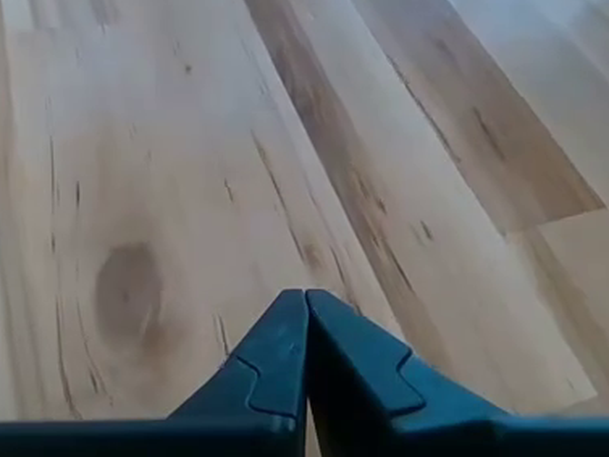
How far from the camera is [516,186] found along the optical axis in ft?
0.581

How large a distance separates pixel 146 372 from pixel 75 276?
0.032 meters

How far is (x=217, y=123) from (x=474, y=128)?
0.090m

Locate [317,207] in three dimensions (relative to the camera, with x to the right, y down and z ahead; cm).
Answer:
(0.3, -0.6, 15.7)

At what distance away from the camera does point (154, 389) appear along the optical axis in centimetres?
12.0

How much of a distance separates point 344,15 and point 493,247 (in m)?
0.111

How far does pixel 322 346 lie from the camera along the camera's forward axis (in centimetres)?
8.6

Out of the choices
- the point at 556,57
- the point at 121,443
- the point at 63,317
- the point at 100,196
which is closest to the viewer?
the point at 121,443

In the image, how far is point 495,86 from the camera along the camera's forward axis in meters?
0.203

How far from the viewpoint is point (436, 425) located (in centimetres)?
5.8

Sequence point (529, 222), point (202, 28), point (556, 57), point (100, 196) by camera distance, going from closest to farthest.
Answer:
point (100, 196), point (529, 222), point (202, 28), point (556, 57)

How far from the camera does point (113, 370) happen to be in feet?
0.394

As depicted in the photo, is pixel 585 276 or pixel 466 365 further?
pixel 585 276

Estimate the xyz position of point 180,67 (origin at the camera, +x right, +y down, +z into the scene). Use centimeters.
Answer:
(-4.3, -5.6, 17.7)

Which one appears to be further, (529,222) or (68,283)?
(529,222)

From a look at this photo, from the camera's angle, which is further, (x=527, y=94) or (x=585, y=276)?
(x=527, y=94)

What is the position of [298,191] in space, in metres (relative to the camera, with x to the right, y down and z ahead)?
(-0.002, -0.011, 0.159)

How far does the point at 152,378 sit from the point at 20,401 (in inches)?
1.15

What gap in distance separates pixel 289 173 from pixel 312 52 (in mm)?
59

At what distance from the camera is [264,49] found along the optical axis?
0.190 m

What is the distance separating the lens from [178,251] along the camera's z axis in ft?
0.459

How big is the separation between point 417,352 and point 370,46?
12.0cm

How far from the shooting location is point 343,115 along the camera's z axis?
180 millimetres
